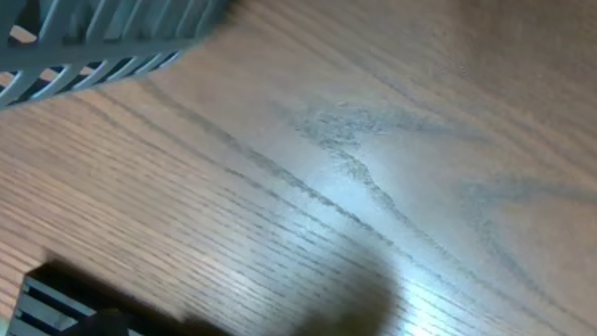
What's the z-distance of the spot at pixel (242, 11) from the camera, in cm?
31.1 cm.
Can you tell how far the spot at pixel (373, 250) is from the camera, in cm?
31.7 cm.
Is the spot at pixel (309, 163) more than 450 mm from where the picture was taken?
No.
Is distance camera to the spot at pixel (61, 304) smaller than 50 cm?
Yes.
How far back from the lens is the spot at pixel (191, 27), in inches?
11.1 in.
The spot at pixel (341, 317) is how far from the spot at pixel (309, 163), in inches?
4.0 in.
